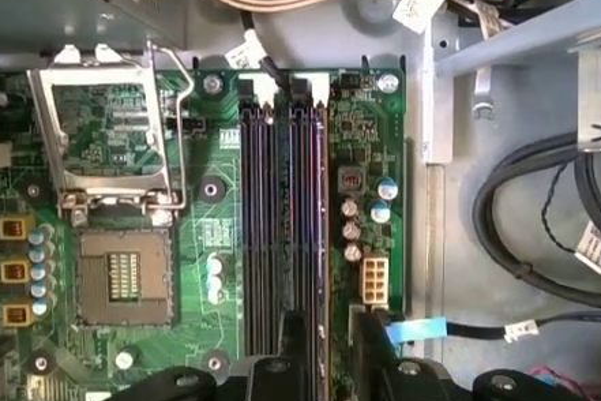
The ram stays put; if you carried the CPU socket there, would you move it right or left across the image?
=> right
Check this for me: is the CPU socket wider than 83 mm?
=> No.
